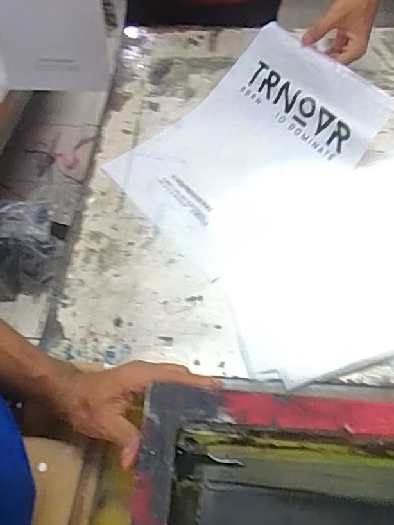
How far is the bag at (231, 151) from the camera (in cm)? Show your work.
Edges: (158, 228), (346, 66)
Real span ≈ 34.0 cm
Span in pixels = sqrt((346 - 158)^2 + (228 - 66)^2) = 248 px
Focal length ≈ 480 px
Distance from the camera = focal length * real span / span in pixels = 480 * 34.0 / 248 = 65.8 cm
